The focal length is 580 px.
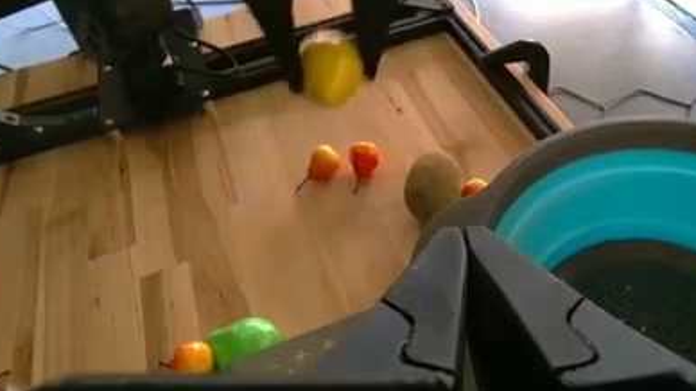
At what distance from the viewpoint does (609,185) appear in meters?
0.30

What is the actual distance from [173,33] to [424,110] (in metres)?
0.34

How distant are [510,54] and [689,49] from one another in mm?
1704

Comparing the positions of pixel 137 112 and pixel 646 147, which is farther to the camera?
pixel 137 112

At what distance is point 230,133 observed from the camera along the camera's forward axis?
26.18 inches

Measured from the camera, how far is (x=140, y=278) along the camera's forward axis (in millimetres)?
553

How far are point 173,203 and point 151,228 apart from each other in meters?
0.03

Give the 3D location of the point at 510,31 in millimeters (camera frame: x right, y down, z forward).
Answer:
(629, -634, 2147)

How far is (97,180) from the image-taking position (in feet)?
2.12

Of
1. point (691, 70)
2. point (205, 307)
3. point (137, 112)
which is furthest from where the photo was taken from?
point (691, 70)

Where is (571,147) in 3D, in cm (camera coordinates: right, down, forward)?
(11.8, -2.5, 29.5)

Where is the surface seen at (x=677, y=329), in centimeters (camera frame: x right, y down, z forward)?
(17.6, 7.2, 29.7)

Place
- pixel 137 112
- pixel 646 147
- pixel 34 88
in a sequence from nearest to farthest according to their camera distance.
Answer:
pixel 646 147 → pixel 137 112 → pixel 34 88

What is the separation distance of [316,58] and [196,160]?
0.34 metres

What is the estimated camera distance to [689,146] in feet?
0.95

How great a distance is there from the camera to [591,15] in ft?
7.04

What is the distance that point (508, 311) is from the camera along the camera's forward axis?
2.86 inches

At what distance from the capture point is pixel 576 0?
2.22m

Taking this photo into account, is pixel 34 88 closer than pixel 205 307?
No

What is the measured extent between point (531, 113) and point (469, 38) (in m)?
0.15

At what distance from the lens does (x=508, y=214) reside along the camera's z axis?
0.937ft

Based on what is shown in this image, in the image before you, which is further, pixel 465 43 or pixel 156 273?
pixel 465 43

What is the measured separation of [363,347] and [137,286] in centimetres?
52.3
